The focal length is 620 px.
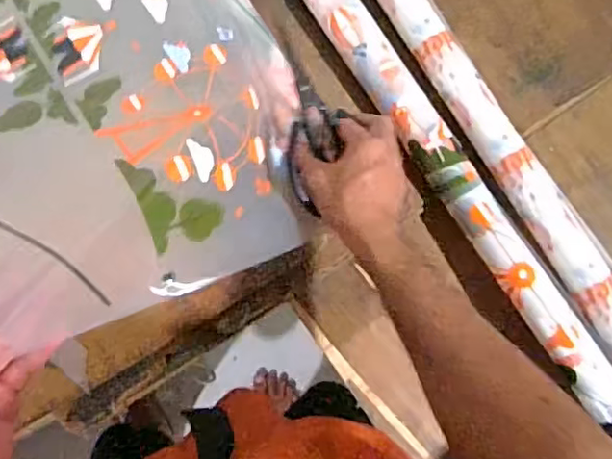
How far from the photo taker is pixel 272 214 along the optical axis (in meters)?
0.556

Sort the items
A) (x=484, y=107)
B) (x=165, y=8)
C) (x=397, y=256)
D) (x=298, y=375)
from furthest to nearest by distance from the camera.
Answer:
1. (x=298, y=375)
2. (x=484, y=107)
3. (x=165, y=8)
4. (x=397, y=256)

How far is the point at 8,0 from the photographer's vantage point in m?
0.604

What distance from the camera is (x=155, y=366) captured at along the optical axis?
2.019 feet

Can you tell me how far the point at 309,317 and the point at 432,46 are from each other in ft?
1.019

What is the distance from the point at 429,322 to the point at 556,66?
1.237 ft

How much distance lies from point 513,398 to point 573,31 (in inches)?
17.91

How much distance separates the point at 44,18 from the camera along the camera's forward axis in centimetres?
59.1

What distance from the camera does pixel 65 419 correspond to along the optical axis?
599 mm

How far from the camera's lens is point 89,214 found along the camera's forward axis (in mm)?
475

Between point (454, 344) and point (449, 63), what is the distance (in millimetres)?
321

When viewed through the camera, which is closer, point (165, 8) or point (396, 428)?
point (165, 8)

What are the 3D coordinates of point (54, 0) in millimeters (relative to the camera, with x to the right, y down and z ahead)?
(-253, -230, 597)

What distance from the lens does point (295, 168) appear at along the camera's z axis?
1.791 ft

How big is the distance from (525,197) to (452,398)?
0.258 metres

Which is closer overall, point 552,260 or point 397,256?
point 397,256

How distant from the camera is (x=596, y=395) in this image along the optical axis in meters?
0.601

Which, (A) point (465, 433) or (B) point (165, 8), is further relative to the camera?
(B) point (165, 8)

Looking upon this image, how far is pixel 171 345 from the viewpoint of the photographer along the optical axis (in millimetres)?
616

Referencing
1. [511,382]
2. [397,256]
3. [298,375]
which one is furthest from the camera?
[298,375]

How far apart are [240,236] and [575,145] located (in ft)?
1.314

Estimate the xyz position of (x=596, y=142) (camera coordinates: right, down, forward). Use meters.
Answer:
(0.318, -0.096, 0.696)

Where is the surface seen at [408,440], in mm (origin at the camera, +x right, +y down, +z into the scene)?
(104, 215, 654)
